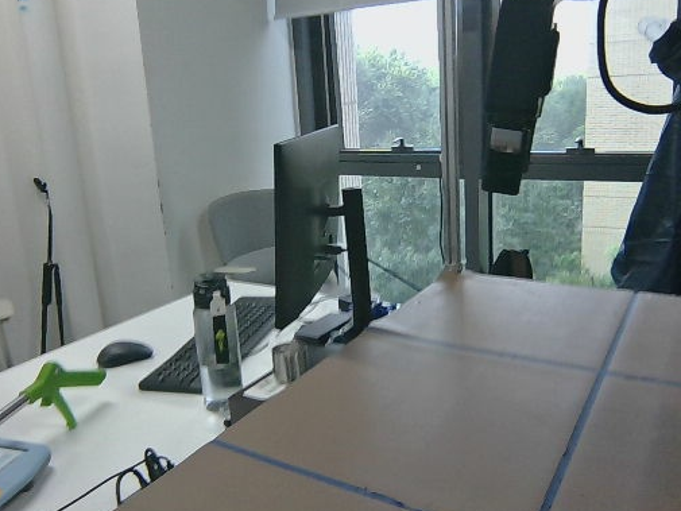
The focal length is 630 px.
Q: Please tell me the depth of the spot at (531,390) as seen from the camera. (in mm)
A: 880 mm.
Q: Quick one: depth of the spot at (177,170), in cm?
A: 241.6 cm.
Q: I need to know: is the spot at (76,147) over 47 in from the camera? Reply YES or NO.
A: YES.
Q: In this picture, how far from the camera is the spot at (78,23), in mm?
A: 2316 mm.
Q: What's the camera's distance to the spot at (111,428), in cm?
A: 105.9 cm.
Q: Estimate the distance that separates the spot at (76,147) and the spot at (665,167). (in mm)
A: 2178 mm.
